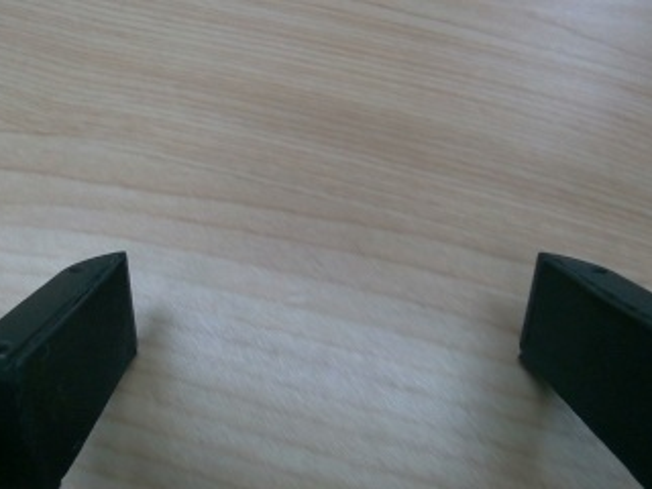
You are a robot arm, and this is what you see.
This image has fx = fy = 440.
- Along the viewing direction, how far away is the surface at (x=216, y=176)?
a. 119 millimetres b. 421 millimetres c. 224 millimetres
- a
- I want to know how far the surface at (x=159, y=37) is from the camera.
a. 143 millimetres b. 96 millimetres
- a
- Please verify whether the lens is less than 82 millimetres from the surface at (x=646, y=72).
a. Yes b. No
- b
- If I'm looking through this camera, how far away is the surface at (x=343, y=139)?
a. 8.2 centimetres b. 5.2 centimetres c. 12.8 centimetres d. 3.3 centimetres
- c
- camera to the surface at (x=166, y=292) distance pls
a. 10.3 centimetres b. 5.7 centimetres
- a
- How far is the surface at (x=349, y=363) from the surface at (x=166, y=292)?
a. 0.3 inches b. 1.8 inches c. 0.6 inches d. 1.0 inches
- b
